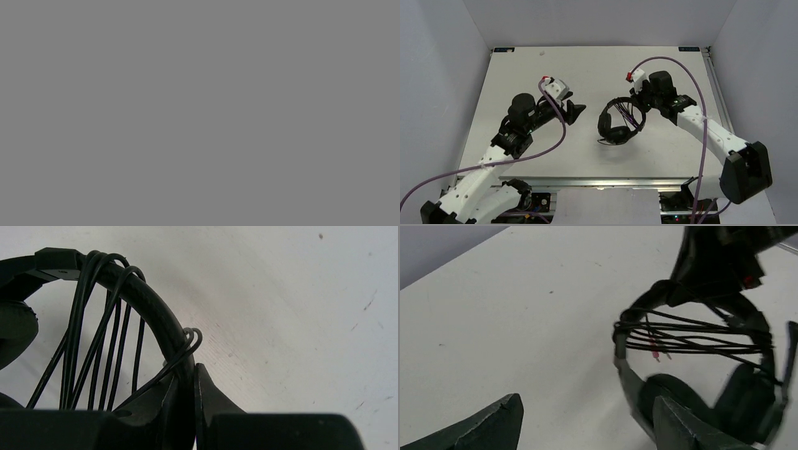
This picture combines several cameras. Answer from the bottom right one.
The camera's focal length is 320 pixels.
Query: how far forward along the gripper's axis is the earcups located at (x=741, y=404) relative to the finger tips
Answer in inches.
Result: 2.7 in
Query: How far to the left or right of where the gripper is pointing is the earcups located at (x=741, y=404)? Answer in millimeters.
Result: right by 131 mm
